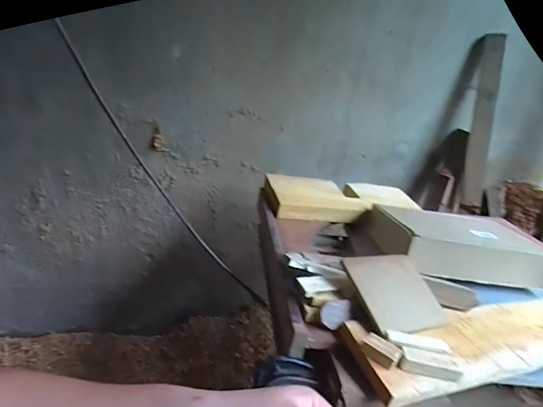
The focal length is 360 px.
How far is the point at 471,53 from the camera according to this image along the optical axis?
0.982m

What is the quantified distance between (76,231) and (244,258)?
51.4 cm

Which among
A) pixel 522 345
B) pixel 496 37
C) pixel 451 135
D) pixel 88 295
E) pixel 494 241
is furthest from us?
pixel 88 295

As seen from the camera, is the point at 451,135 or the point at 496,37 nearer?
the point at 496,37

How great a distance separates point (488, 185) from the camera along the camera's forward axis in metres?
1.167

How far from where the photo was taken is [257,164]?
1.063 meters

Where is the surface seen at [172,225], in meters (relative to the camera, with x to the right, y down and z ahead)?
(-0.302, 0.067, 1.111)

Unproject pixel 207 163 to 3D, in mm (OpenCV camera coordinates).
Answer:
(-182, -114, 1041)

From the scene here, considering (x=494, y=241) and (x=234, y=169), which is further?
(x=234, y=169)

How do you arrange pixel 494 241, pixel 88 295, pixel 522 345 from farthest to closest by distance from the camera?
pixel 88 295, pixel 494 241, pixel 522 345

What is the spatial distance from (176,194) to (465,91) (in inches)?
34.79

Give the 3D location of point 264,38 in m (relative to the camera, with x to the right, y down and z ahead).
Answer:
(-0.016, -0.373, 0.821)

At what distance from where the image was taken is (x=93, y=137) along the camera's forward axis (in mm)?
908

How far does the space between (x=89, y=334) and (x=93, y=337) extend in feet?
0.057

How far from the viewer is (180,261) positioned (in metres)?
1.158

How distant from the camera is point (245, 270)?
111.7cm

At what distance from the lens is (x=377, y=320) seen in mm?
456

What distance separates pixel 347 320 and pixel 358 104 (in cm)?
71.2

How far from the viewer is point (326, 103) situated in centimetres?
100.5

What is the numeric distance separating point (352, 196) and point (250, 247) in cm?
37.7

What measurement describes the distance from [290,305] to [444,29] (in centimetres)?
85.1

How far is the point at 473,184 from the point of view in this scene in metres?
1.072

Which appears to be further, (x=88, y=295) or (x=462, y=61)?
(x=88, y=295)
